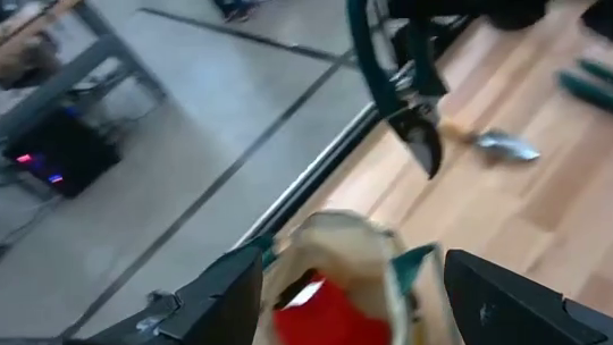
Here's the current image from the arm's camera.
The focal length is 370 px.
Operator: Give the distance from the end effector fingertips to the bag at (337, 245). Answer in inches.
Robot: 8.1
